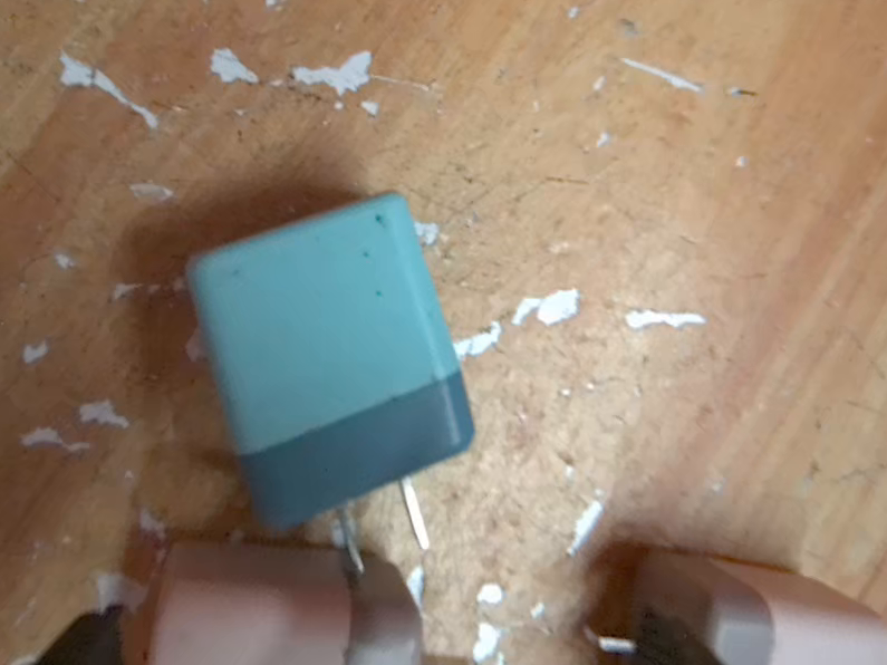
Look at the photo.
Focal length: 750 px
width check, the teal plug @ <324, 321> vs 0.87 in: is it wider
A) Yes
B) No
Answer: A
